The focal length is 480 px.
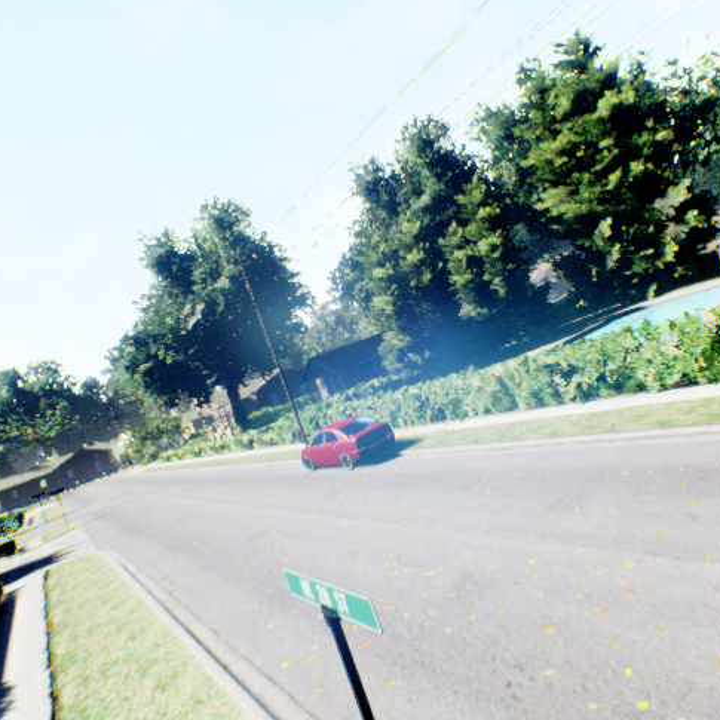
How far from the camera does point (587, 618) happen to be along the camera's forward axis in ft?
18.0

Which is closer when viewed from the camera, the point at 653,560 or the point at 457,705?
the point at 457,705

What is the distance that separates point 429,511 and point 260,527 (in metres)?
5.99

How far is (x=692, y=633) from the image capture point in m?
4.79

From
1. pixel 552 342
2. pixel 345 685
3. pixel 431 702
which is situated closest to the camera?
pixel 431 702

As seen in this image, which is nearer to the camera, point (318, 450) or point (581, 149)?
point (318, 450)

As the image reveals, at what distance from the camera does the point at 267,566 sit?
424 inches

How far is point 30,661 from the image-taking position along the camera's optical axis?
9.98 metres

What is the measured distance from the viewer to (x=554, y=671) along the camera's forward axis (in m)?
4.92

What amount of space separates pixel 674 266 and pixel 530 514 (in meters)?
40.6

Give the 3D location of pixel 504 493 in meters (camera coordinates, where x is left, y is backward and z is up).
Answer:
(-2.95, -10.00, -2.74)

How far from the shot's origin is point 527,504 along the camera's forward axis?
358 inches

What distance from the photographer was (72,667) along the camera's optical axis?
29.3ft

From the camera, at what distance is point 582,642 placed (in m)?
5.18

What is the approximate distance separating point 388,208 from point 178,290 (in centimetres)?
2576

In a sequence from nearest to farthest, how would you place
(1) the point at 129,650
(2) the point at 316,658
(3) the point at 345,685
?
(3) the point at 345,685
(2) the point at 316,658
(1) the point at 129,650

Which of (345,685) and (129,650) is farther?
(129,650)

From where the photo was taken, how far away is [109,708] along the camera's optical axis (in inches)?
276

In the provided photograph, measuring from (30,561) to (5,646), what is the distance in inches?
546

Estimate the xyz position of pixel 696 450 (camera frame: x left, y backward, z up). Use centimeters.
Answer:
(-603, -876, -161)

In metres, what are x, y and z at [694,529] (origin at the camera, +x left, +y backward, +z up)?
(-4.36, -6.43, -2.20)

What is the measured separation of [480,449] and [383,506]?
12.2 feet

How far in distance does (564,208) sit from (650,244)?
769 cm
